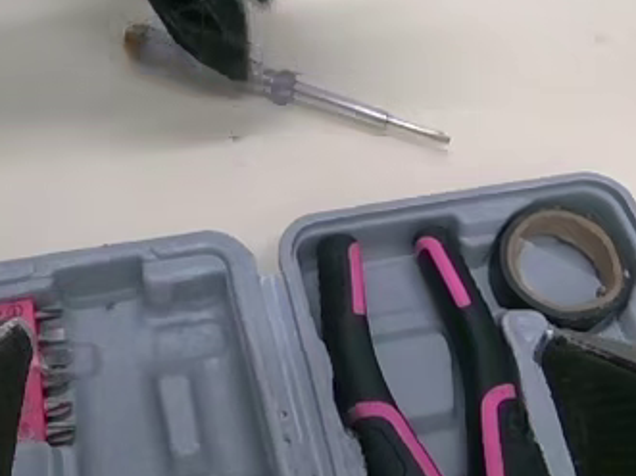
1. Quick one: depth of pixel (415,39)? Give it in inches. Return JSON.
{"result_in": 12}
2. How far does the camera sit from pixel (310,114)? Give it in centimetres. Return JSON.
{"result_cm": 29}
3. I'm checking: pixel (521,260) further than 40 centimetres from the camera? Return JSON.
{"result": false}
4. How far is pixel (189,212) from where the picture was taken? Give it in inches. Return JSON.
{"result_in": 10}
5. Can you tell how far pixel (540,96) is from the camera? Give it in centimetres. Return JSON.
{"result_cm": 30}
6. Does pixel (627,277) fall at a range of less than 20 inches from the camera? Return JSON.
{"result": true}
